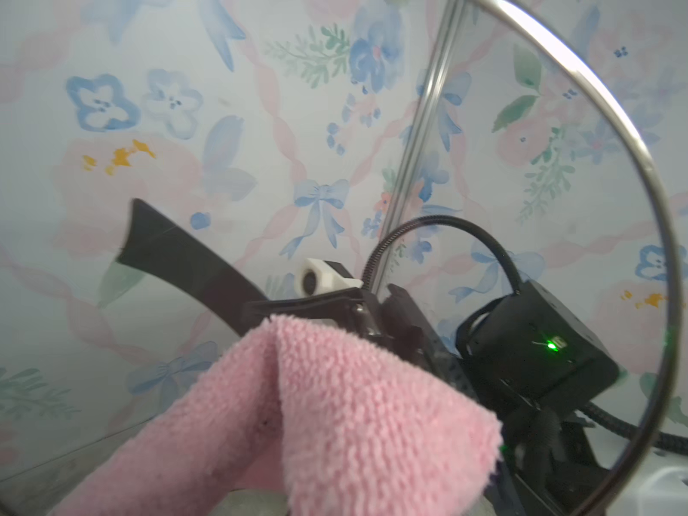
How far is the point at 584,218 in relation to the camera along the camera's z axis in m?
0.521

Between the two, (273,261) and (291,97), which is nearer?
(291,97)

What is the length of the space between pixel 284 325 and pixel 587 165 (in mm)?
654

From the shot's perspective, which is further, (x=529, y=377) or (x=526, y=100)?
(x=526, y=100)

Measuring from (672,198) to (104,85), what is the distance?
0.796m

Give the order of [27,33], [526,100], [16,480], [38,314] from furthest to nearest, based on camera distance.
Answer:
[526,100]
[16,480]
[38,314]
[27,33]

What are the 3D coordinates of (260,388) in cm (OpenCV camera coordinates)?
(-2.0, 3.0, 7.0)

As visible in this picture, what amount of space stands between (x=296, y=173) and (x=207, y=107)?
0.179 meters

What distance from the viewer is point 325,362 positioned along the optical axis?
0.061m

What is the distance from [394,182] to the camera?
2.523ft

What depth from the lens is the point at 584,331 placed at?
0.528 ft

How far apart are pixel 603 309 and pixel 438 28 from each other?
651 millimetres

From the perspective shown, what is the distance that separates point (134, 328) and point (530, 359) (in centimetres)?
52.4

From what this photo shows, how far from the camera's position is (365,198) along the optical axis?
0.716m

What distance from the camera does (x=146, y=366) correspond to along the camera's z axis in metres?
0.488

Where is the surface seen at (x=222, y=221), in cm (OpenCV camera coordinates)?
(-20.4, -5.7, 49.0)

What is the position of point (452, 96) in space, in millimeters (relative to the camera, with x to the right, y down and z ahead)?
(255, -354, 678)

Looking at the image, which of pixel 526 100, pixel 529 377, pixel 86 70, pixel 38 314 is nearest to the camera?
pixel 529 377

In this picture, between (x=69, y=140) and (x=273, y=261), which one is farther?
(x=273, y=261)

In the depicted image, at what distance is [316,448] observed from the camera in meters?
0.051

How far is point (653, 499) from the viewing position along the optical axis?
6.53 inches

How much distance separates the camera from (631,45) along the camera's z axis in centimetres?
46.2

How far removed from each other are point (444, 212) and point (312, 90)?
40.3 centimetres
